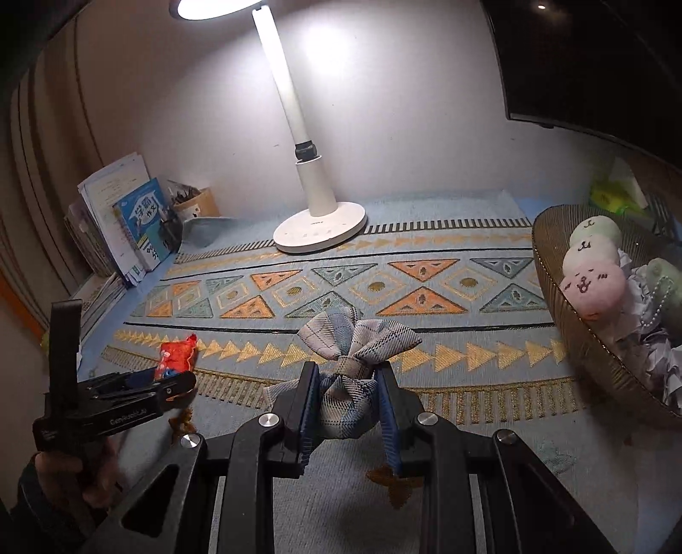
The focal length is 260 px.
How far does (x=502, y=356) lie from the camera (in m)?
0.175

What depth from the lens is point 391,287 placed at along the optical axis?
26.9 cm

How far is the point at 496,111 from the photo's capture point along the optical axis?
0.284 meters

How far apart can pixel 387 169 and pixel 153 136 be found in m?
0.576

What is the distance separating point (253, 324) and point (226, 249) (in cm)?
25.8

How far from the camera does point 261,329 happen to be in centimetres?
26.7

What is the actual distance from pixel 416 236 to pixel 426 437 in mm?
302

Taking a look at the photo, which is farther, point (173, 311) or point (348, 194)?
point (348, 194)

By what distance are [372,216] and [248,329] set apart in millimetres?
262

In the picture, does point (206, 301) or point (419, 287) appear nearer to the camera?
point (419, 287)

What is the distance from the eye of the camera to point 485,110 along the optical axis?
0.949 ft

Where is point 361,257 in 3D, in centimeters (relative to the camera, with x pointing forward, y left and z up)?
(32.4, -2.2, 5.6)

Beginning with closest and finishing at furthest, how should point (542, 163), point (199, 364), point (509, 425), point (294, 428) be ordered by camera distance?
point (294, 428)
point (509, 425)
point (199, 364)
point (542, 163)

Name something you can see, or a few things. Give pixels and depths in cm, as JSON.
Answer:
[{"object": "plaid bow", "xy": [356, 345], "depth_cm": 12.1}, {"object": "basket", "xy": [554, 307], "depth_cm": 12.7}]

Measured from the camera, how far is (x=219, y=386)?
0.219 metres

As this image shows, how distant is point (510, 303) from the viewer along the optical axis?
0.210 m

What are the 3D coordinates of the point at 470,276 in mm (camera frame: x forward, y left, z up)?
(251, -132, 27)

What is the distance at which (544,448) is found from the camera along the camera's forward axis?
0.368 feet
